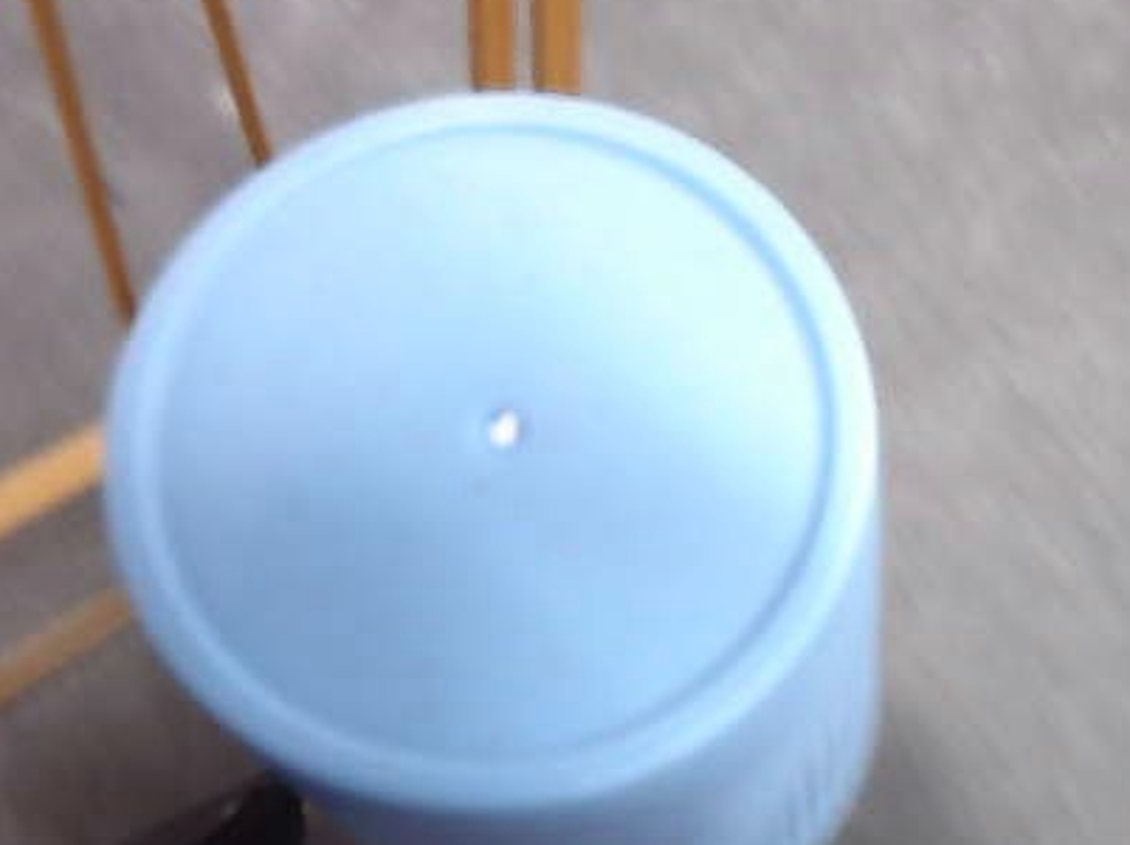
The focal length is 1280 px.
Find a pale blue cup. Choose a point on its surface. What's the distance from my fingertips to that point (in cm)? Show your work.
Where the fingertips would meet: pixel (736, 803), depth ≈ 13.3 cm
Pale blue cup: pixel (494, 429), depth ≈ 10.3 cm
Forward = object depth − fingertip depth = 10.3 − 13.3 = -3.0 cm
Right of the fingertips ≈ -1.9 cm
Down from the fingertips ≈ -3.6 cm
Distance = √(forward² + right² + down²) = √((-3.0)² + (-1.9)² + (-3.6)²) = 5.1 cm
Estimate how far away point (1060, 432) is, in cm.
28.6
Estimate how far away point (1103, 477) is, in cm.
28.1
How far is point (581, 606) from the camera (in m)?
0.099
